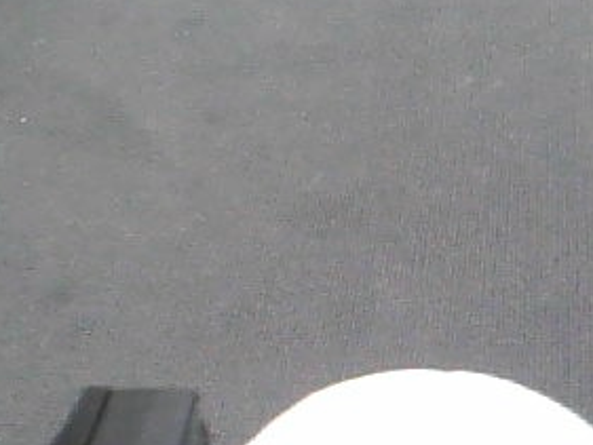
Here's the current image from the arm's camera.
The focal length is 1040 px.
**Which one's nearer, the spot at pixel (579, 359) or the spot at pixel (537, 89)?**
the spot at pixel (579, 359)

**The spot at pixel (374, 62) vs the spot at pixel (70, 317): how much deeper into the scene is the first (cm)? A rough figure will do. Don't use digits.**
twelve centimetres

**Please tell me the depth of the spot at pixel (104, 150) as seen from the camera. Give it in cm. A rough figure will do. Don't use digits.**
fifty-seven centimetres

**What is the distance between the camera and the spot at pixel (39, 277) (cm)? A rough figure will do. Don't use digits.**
fifty-one centimetres

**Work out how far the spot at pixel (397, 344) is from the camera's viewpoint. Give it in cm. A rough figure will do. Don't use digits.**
forty-seven centimetres

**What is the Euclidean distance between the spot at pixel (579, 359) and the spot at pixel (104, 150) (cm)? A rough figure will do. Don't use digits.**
twenty-seven centimetres

